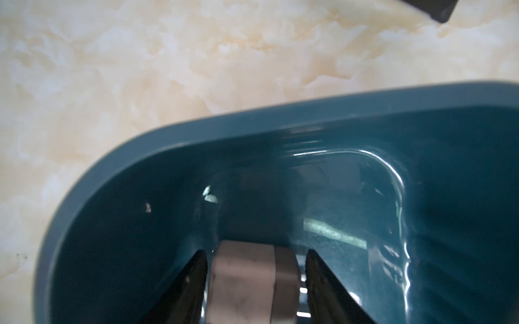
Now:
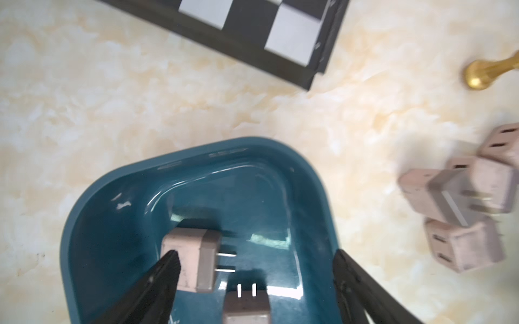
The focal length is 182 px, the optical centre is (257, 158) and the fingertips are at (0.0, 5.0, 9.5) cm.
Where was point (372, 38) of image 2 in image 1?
out of view
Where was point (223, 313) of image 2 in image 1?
out of view
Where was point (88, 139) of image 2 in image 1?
[77, 91]
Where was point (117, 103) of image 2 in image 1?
[120, 34]
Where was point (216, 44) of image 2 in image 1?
out of view
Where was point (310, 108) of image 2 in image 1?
[441, 54]
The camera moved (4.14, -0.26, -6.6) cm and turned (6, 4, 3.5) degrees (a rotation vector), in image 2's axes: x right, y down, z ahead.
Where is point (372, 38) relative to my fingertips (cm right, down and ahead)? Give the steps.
Same point in image 1: out of view, so can't triangulate
Depth ≈ 18.7 cm
Right of the camera ≈ 11.9 cm
Down from the camera ≈ -11.6 cm
From the fingertips = (right, down, depth) − fingertips = (11.9, -11.6, 18.7) − (0.0, 5.0, 9.5) = (11.9, -16.6, 9.2) cm
Is that point where the fingertips would close? no
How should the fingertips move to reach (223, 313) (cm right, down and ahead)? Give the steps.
Same point in image 1: out of view, so can't triangulate
Depth ≈ 15.1 cm
Right of the camera ≈ -2.8 cm
Down from the camera ≈ 12.1 cm
From the fingertips = (right, down, depth) − fingertips = (-2.8, 12.1, 15.1) − (0.0, 5.0, 9.5) = (-2.8, 7.1, 5.6) cm
Is that point where the fingertips would close? no
